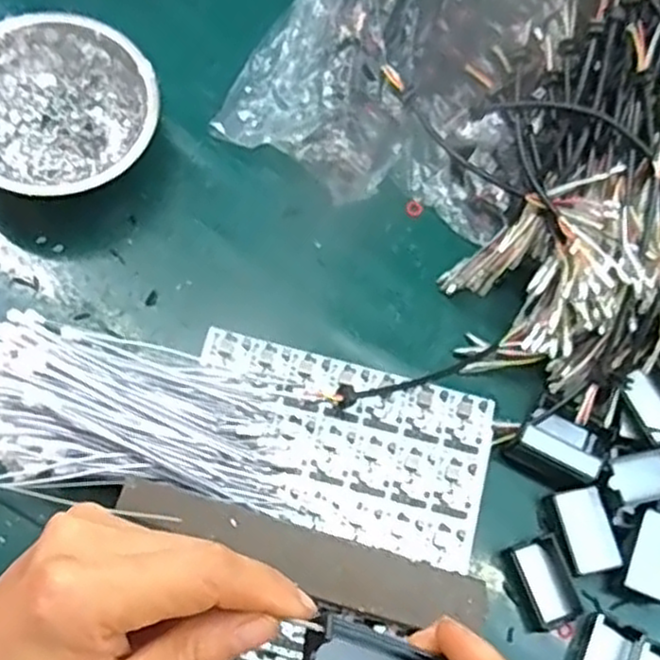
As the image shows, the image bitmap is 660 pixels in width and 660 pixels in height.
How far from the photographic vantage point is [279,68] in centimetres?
53.9

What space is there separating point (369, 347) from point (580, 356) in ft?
0.425

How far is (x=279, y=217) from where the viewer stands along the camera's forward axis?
51.0 cm

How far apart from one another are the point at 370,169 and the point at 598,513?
0.263 metres

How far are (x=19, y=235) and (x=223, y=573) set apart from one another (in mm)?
342

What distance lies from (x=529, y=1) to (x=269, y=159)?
0.186 meters

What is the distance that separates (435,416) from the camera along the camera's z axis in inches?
17.41

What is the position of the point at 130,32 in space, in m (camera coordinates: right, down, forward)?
(-0.143, -0.205, 0.554)

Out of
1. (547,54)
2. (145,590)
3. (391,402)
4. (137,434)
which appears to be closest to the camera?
(145,590)

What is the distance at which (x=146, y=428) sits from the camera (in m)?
0.399

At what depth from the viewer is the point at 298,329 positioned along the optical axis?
48.6cm

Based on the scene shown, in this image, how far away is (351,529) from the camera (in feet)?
1.332

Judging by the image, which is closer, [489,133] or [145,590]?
[145,590]

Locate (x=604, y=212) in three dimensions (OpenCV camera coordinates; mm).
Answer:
(154, -62, 452)

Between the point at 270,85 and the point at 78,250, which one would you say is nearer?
the point at 78,250

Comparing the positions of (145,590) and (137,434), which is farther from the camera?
(137,434)

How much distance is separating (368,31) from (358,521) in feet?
1.083

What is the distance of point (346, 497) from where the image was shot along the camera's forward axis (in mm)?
413

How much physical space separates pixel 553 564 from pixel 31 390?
0.327 meters

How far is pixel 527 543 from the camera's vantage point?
44.4 cm

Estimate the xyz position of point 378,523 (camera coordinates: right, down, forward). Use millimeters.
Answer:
(27, 111, 411)

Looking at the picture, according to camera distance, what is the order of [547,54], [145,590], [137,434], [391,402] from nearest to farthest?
[145,590] → [137,434] → [391,402] → [547,54]

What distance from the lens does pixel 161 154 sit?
51.2 cm
